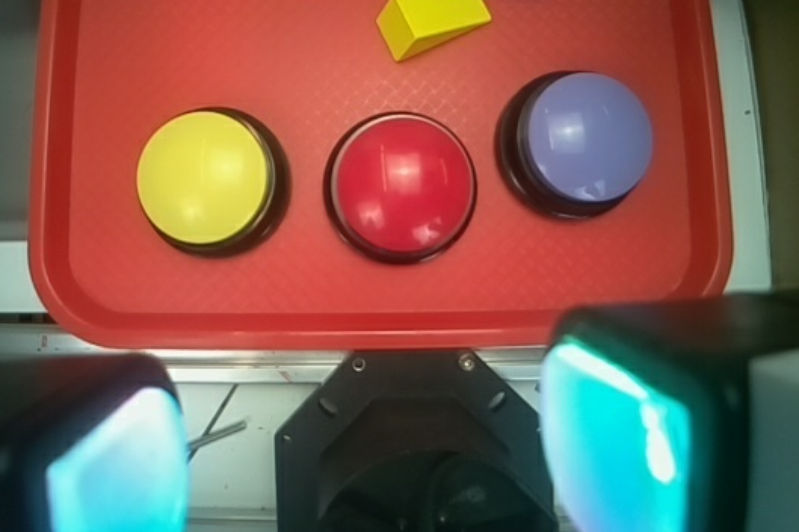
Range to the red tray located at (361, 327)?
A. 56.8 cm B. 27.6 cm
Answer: B. 27.6 cm
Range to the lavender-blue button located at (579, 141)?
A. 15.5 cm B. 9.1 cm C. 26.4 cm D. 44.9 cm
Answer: C. 26.4 cm
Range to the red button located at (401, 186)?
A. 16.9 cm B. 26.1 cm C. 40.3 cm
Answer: B. 26.1 cm
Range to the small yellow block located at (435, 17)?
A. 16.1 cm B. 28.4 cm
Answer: B. 28.4 cm
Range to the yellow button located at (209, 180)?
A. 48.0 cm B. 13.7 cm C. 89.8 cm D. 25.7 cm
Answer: D. 25.7 cm
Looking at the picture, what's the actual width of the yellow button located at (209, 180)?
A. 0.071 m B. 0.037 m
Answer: A. 0.071 m
